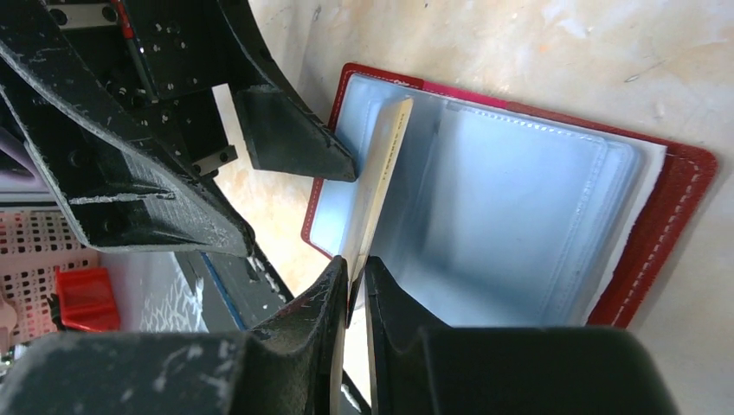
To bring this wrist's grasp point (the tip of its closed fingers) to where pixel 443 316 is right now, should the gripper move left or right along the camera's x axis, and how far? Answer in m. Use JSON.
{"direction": "right", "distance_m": 0.037}

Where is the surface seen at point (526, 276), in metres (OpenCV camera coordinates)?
(0.055, 0.023, 0.128)

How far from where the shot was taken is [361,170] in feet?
0.609

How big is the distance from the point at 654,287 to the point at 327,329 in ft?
0.309

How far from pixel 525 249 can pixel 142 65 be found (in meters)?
0.184

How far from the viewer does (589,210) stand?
0.364ft

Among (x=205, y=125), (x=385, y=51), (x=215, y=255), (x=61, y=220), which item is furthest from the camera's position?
(x=61, y=220)

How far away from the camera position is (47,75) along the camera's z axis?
0.126 meters

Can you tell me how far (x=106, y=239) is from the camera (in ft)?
0.528

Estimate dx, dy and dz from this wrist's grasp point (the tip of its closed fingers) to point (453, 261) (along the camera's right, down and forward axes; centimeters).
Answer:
(3.9, 0.0, 0.2)

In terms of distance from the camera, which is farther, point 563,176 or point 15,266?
point 15,266

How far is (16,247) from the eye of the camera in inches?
26.97

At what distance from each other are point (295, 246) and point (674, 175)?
19.9 centimetres

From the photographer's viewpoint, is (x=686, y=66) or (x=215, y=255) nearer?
(x=686, y=66)

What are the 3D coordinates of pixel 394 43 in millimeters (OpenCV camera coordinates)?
(13, -78, 174)

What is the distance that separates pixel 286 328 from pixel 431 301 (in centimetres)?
9.9

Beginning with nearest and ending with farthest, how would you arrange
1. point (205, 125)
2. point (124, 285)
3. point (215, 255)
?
point (205, 125) → point (215, 255) → point (124, 285)

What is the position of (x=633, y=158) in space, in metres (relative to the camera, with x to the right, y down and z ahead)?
(0.076, -0.015, 0.106)

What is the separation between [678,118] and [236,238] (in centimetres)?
14.0

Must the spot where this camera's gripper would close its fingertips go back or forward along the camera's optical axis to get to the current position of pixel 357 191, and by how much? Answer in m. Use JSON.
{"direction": "forward", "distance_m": 0.037}

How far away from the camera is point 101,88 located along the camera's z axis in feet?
0.445

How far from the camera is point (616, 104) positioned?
11.1 cm

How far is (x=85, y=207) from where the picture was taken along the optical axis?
0.506 ft

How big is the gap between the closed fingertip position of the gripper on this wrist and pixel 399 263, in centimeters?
3.2

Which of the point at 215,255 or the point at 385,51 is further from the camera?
the point at 215,255

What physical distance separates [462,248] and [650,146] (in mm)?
68

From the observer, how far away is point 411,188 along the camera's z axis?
6.51 inches
